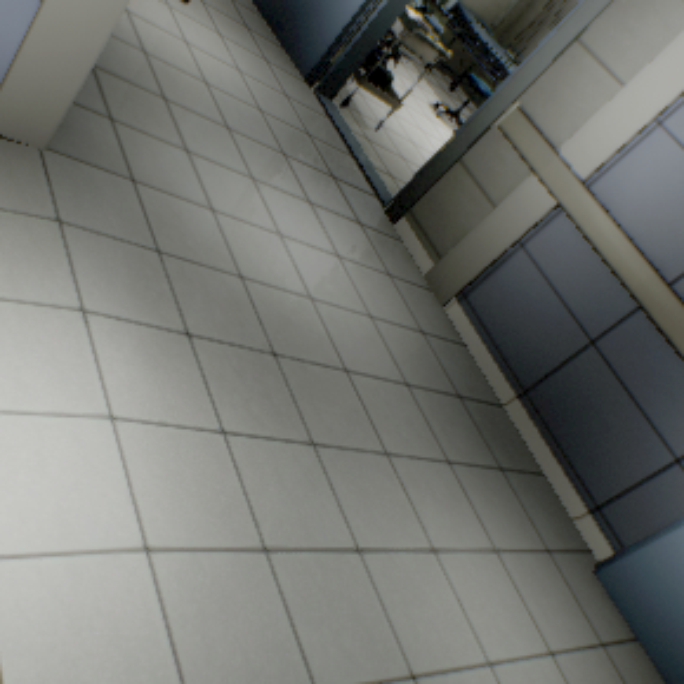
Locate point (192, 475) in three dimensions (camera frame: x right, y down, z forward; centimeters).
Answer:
(-54, 48, 258)

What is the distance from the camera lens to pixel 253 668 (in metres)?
2.21

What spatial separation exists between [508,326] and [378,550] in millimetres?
2382

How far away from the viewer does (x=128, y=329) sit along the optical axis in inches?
113

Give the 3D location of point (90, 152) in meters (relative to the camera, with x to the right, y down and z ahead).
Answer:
(-1.22, -0.90, 3.55)

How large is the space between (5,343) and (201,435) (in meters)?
0.78

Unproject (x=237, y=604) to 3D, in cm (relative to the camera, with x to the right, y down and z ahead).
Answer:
(-34, 85, 233)

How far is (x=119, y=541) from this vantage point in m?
2.18

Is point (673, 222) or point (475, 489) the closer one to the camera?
point (475, 489)

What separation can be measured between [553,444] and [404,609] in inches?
82.2

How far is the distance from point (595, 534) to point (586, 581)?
0.37m

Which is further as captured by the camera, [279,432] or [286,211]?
[286,211]

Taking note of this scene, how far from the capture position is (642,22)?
16.0 feet

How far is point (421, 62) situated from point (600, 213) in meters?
7.34

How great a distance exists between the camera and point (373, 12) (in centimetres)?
642

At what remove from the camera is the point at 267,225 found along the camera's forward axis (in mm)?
4357

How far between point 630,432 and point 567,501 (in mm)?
520

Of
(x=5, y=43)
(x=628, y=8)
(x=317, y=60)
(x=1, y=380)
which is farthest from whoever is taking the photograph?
(x=317, y=60)

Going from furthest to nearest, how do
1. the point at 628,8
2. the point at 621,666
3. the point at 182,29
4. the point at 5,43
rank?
the point at 182,29, the point at 628,8, the point at 621,666, the point at 5,43

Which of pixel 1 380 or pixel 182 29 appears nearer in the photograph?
pixel 1 380

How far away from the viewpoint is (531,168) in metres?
5.11

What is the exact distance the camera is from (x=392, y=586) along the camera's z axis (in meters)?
2.96

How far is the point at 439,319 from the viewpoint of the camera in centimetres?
520
